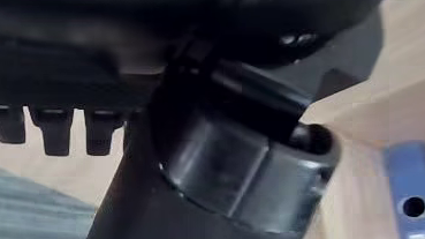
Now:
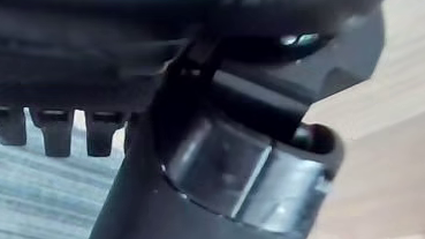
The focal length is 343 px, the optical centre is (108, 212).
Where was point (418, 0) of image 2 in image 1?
hidden
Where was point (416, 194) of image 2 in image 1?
hidden
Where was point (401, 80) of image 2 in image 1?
hidden
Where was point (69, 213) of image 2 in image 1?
out of view
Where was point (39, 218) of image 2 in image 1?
out of view
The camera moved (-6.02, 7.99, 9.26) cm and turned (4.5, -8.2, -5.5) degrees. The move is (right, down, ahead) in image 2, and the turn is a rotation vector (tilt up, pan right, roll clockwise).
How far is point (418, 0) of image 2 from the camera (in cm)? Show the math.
Match in image 1: hidden, so can't triangulate
Depth by eye ≈ 24.1 cm
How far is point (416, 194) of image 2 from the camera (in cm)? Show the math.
Match in image 1: hidden, so can't triangulate
Depth by eye ≈ 46.2 cm
